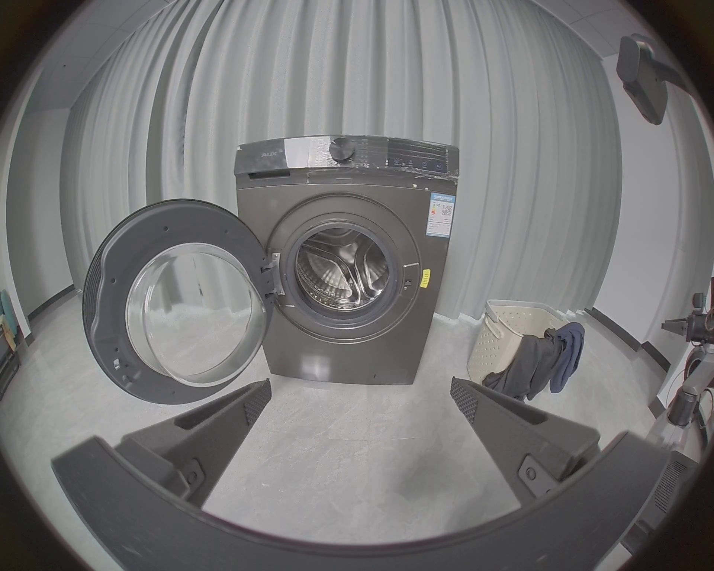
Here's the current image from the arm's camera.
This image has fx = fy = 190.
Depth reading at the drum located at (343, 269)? 591 mm
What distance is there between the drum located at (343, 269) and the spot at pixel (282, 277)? 185 mm
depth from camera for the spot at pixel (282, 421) 562 mm
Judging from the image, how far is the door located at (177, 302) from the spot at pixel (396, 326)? 1542 mm
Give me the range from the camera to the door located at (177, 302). 1117 mm
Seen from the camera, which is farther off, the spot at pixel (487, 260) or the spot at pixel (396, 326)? the spot at pixel (487, 260)
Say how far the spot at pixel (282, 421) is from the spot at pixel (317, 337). 331 mm
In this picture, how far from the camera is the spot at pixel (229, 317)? 1107 mm
